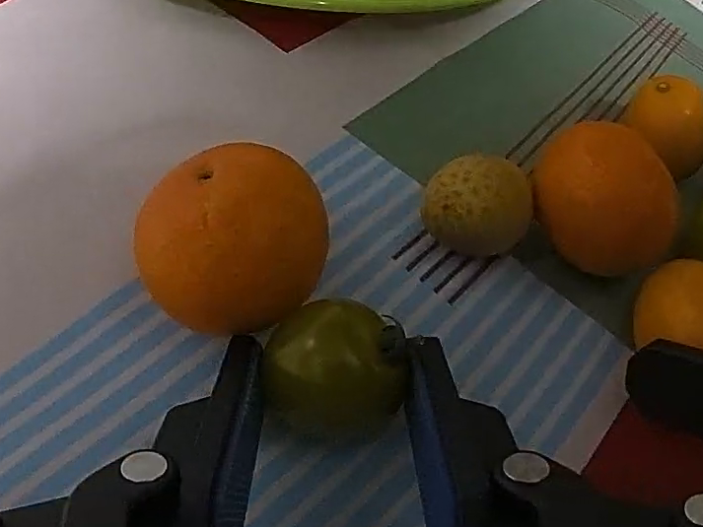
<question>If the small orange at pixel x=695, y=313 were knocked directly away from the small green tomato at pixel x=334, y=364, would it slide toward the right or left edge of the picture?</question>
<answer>Right</answer>
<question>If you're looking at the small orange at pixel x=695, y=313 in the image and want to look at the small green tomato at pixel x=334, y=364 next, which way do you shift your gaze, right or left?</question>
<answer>Left</answer>
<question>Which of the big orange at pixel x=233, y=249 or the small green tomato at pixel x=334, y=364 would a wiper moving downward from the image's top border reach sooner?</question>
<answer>The big orange</answer>
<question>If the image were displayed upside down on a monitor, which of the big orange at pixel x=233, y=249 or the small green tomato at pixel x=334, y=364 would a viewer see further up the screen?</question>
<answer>The small green tomato</answer>
